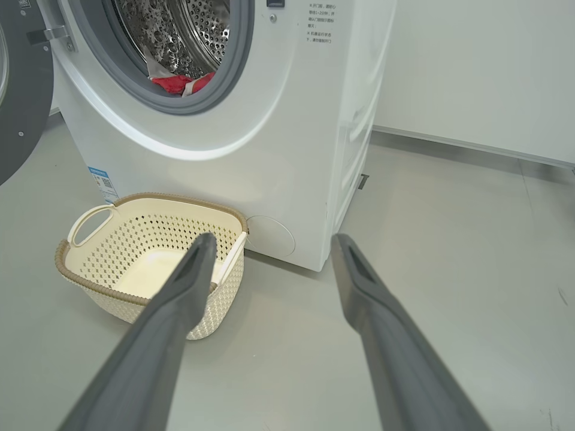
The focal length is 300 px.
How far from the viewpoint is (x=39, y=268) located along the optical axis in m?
0.62

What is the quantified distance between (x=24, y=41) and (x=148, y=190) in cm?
31.1

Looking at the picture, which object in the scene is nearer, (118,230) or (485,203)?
(118,230)

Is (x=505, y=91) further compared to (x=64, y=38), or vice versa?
(x=505, y=91)

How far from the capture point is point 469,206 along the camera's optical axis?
82.3 centimetres

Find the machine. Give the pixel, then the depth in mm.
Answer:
(297, 149), 445 mm

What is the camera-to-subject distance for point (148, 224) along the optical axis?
1.953 feet

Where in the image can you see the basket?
(117, 293)

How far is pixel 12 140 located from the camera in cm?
44.3

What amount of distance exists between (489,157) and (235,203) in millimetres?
896

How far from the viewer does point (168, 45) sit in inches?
20.67

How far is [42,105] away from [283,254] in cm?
50.3

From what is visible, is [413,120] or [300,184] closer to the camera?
[300,184]

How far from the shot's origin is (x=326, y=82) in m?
0.38

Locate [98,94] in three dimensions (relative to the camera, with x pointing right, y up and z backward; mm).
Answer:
(-357, 229, -546)

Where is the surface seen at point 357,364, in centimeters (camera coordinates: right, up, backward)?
(11.5, -24.6, -48.3)

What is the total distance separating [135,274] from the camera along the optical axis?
1.905 feet

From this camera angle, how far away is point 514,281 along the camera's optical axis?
0.63 metres

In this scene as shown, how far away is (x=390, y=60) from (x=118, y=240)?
0.82 m
